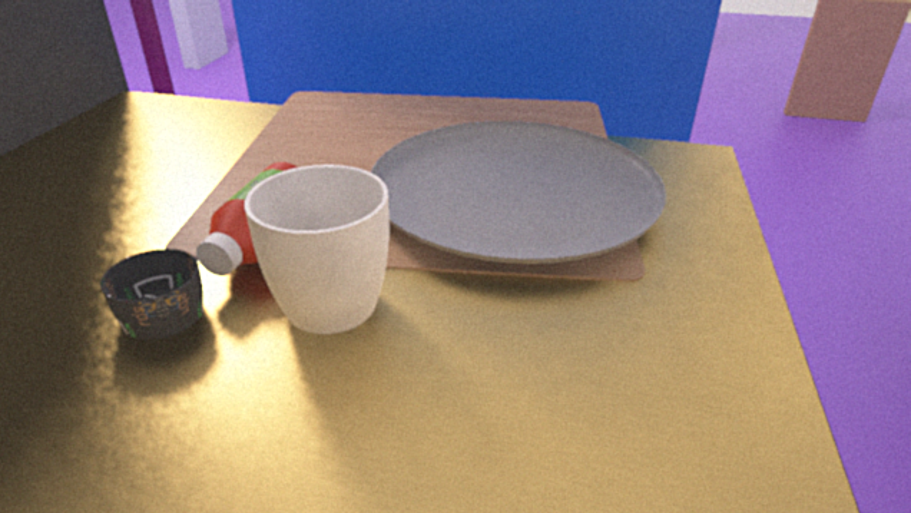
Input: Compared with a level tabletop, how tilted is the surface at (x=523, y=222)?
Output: 0°
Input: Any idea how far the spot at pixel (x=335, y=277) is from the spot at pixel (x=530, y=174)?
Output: 295 mm
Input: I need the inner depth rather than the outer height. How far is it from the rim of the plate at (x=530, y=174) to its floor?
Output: 18 mm
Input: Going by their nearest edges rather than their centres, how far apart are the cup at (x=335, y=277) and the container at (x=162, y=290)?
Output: 45 mm
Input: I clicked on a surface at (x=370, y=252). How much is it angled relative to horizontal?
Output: 86°
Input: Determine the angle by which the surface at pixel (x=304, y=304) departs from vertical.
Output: 11°
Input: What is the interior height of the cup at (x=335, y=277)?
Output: 89 mm
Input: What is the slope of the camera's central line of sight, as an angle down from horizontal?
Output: 34°
